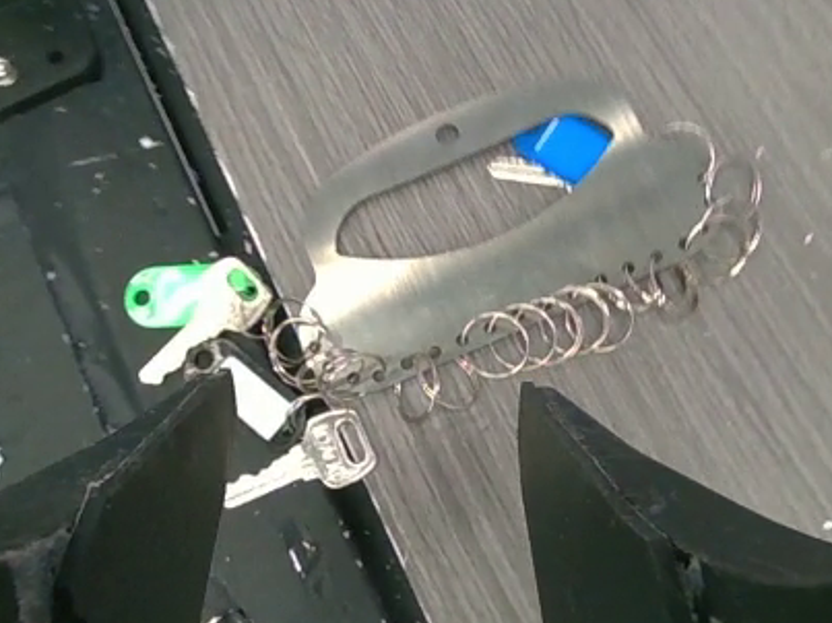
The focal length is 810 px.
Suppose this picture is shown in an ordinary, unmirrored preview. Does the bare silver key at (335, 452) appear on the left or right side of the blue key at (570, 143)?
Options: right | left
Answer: left
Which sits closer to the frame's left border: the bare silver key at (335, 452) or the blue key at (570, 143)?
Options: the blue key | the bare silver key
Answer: the bare silver key
